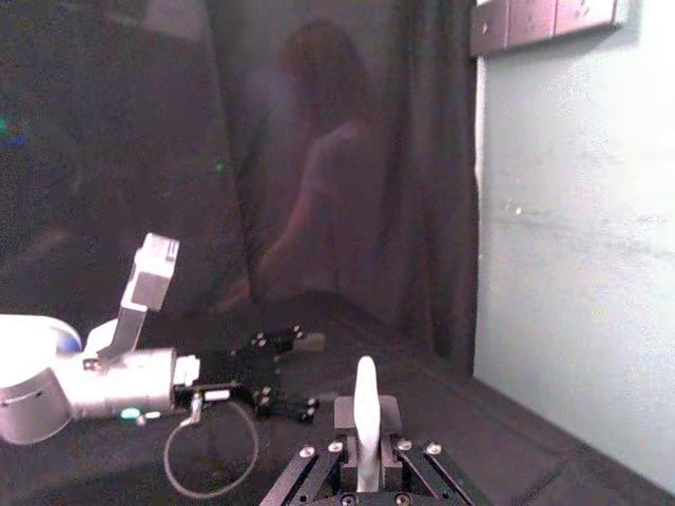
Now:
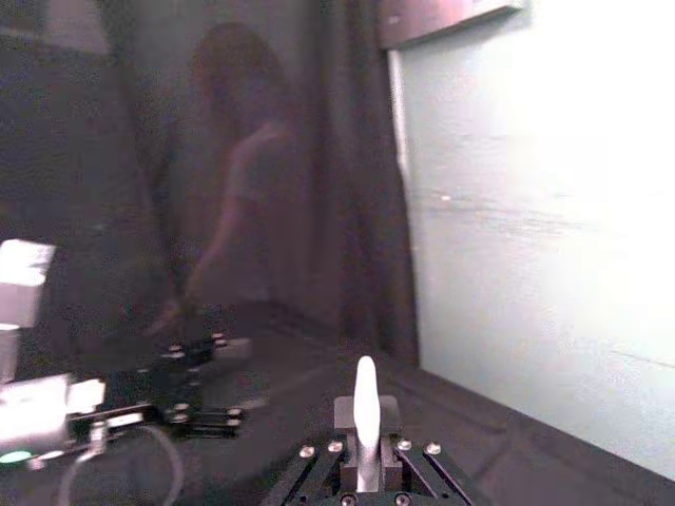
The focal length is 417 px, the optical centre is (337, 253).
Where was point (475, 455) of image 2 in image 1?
[530, 474]
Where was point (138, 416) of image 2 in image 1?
[228, 394]
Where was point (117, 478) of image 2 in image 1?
[198, 441]
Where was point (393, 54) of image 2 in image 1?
[481, 63]
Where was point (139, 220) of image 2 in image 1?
[223, 207]
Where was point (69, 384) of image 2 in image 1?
[175, 357]
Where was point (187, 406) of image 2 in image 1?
[270, 390]
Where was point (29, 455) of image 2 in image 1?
[138, 413]
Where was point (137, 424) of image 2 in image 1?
[227, 400]
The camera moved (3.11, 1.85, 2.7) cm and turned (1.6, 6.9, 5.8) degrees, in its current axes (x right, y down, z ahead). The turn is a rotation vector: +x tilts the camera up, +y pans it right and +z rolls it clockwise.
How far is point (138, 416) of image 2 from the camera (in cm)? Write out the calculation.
Match in image 1: (228, 394)
Lens distortion: small
Without the rotation = (228, 394) rotated by (-1.6, -6.9, -5.8) degrees = (187, 426)
Disparity in x = 187 − 138 = 49 px
Pixels from centre = 187 − 337 = -150 px
Depth = (focal length × move right − pixels from centre × move ahead) ÷ disparity = (417 × 3.11 − (-150) × 2.7) ÷ 49 = (1296.87 − (-405)) ÷ 49 = 1701.87 ÷ 49 = 34.7 cm
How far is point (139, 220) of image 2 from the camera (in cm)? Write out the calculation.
Match in image 1: (223, 207)
Lens distortion: small
Without the rotation = (223, 207) rotated by (-1.6, -6.9, -5.8) degrees = (164, 232)
Disparity in x = 164 − 139 = 25 px
Pixels from centre = 164 − 337 = -173 px
Depth = (focal length × move right − pixels from centre × move ahead) ÷ disparity = (417 × 3.11 − (-173) × 2.7) ÷ 25 = (1296.87 − (-467.1)) ÷ 25 = 1763.97 ÷ 25 = 70.6 cm
